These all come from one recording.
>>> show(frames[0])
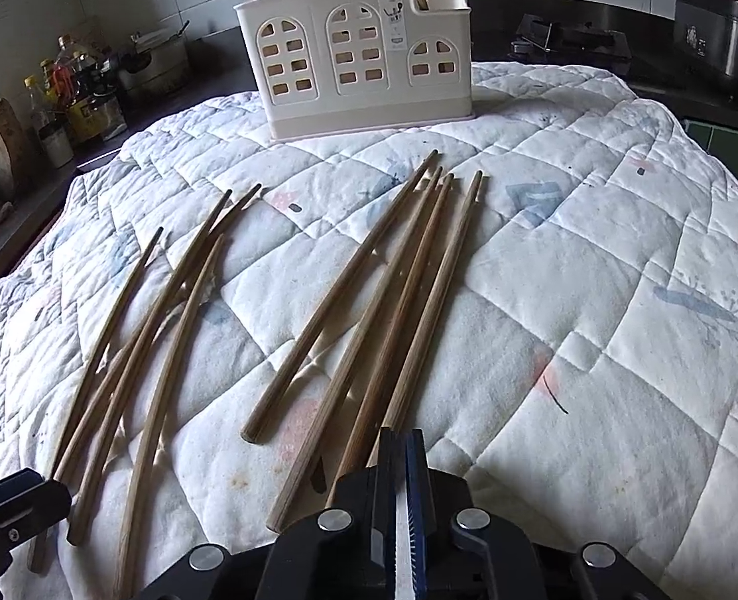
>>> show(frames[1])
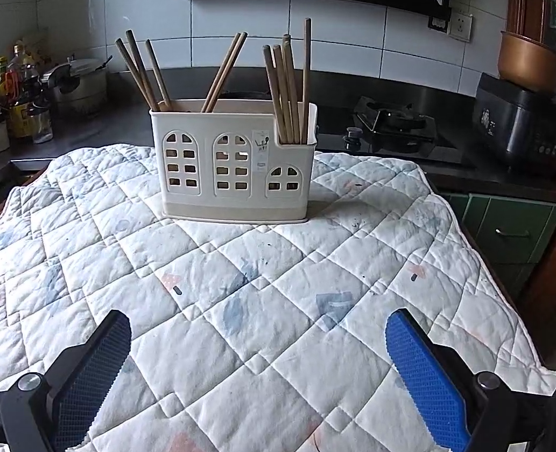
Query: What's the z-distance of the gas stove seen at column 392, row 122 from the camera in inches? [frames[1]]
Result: Maybe 33.2 inches.
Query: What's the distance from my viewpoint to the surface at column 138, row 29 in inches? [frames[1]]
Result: About 37.0 inches from the camera.
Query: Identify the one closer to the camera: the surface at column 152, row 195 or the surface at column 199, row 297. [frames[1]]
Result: The surface at column 199, row 297 is the nearer one.
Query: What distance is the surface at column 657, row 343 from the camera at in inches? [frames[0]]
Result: Looks like 5.8 inches.
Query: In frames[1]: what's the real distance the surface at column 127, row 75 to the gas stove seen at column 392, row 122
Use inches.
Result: roughly 35.5 inches
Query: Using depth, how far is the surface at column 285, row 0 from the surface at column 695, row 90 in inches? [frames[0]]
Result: Around 29.8 inches.
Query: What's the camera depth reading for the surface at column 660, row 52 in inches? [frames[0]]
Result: Depth: 30.0 inches.
